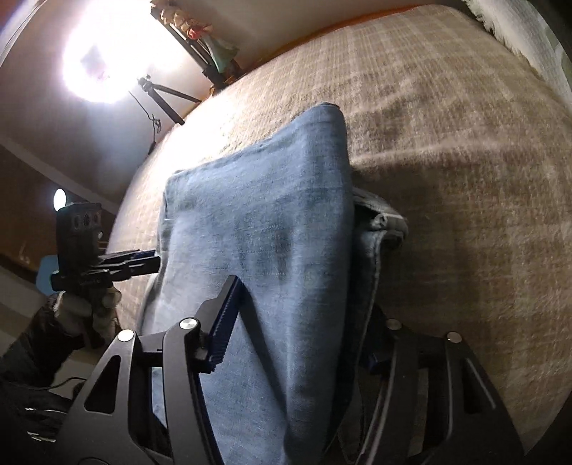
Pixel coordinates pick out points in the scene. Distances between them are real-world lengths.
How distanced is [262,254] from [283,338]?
0.046 metres

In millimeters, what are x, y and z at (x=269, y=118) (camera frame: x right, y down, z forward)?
(-21, -142, 246)

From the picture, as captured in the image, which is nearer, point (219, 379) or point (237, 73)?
point (219, 379)

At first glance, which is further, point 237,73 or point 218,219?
point 237,73

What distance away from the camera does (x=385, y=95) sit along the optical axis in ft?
0.524

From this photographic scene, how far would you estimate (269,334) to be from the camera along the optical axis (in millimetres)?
107

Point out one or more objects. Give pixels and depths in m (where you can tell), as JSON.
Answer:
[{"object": "pants", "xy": [268, 250], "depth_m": 0.117}, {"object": "bright ring light", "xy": [96, 60]}]

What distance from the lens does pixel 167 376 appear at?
49mm

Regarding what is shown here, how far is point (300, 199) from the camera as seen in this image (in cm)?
10.5

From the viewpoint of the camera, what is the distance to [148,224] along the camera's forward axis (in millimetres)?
370

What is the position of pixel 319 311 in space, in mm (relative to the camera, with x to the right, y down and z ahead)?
(14, 32, 85)

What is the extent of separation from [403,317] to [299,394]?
0.067 metres

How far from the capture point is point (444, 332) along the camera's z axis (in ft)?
0.278

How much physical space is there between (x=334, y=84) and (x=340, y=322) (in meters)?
0.240

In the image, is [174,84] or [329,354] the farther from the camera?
[174,84]

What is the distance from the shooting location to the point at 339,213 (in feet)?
0.304

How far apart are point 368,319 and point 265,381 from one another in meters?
0.068

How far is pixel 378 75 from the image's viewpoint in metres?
0.173
